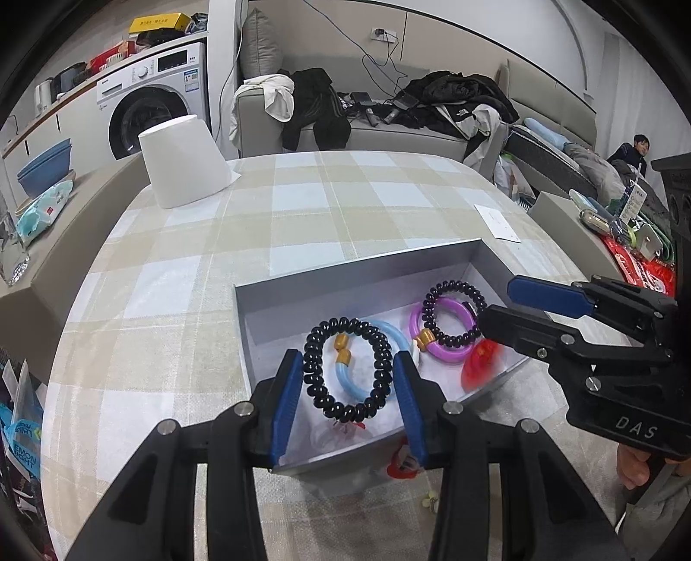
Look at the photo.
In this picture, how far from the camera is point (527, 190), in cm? About 136.2 cm.
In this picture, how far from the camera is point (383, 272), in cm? About 17.3 cm.
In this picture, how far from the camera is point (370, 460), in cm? About 13.6 cm.
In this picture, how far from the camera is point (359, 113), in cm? About 102.3 cm.
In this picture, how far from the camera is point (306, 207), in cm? About 31.2 cm.
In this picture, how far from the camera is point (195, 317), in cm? About 19.2 cm.
